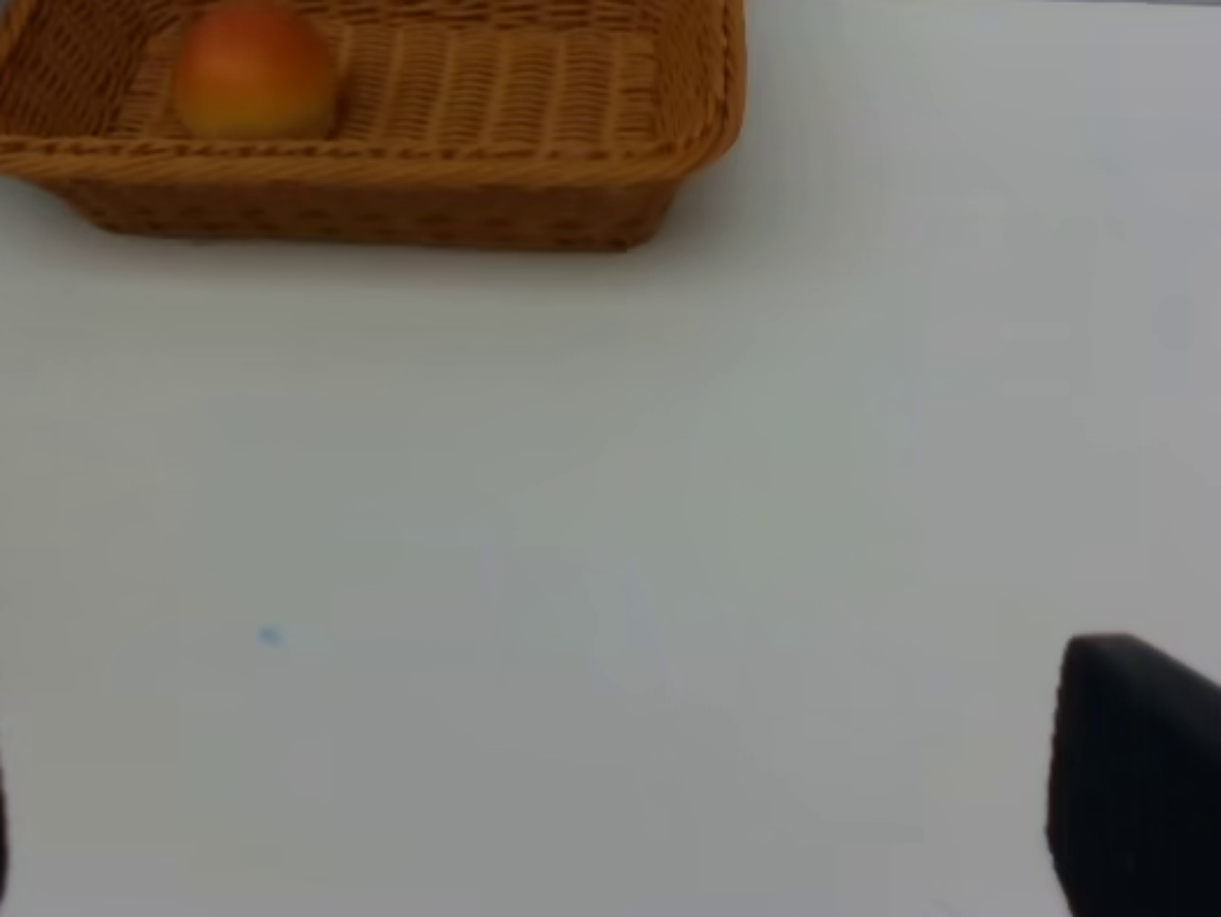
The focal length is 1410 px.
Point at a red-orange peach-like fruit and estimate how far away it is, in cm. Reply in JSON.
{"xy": [258, 70], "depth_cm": 56.3}
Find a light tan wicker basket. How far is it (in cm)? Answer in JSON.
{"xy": [537, 35], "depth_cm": 65.7}
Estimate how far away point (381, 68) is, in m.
0.645
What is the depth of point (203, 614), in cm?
45.4
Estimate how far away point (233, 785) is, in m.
0.413
